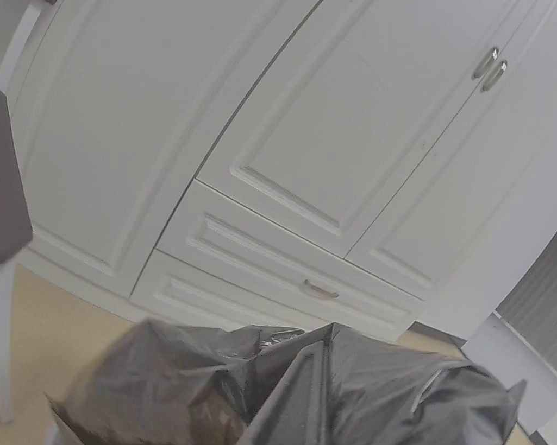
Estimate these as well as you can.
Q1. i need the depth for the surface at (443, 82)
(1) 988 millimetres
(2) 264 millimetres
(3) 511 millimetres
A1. (3) 511 millimetres

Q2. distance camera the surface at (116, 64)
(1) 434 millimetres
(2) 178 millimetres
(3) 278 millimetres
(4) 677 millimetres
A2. (1) 434 millimetres

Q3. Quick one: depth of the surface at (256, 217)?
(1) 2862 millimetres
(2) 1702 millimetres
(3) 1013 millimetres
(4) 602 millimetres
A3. (4) 602 millimetres

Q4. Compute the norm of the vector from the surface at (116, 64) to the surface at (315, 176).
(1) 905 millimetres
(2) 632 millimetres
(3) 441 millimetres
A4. (3) 441 millimetres

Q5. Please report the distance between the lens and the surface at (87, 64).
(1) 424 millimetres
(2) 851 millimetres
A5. (1) 424 millimetres

